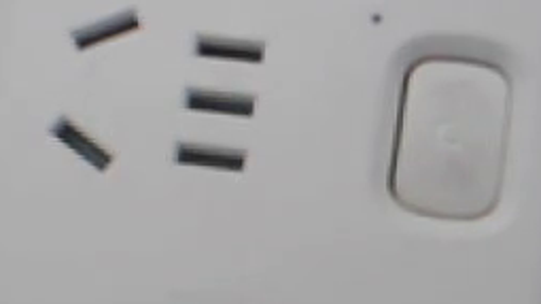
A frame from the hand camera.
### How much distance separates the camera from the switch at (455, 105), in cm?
10 centimeters

